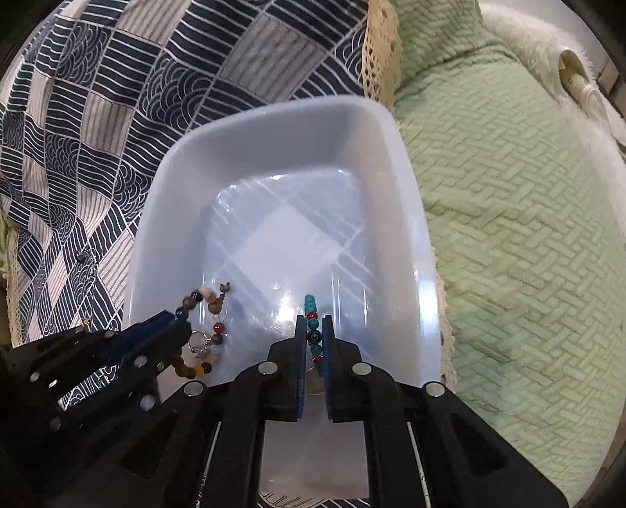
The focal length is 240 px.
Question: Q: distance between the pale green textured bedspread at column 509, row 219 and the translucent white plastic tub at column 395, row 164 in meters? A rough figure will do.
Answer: approx 0.09 meters

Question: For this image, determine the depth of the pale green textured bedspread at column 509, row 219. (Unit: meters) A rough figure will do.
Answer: 0.12 meters.

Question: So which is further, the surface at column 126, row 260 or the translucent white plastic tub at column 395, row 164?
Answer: The surface at column 126, row 260, it's more distant.

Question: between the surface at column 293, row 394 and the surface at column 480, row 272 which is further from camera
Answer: My answer is the surface at column 480, row 272.

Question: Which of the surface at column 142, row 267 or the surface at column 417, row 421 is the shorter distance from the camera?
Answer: The nearer one is the surface at column 417, row 421.

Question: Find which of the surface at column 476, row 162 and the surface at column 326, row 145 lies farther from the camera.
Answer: The surface at column 326, row 145 is farther.

